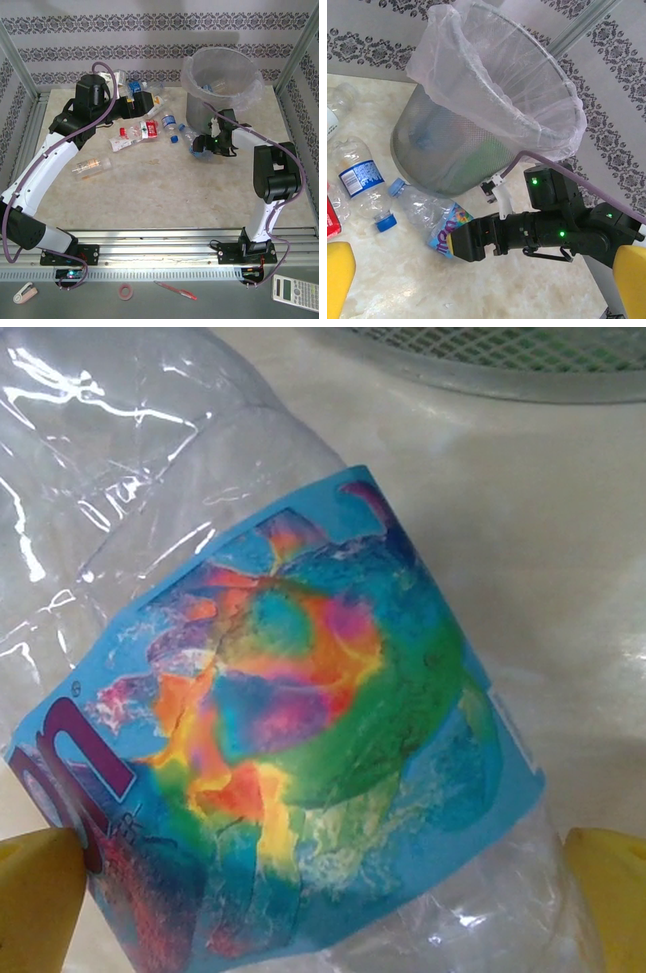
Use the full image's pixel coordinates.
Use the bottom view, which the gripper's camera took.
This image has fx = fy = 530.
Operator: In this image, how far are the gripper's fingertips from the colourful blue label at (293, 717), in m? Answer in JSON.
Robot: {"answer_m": 0.039}
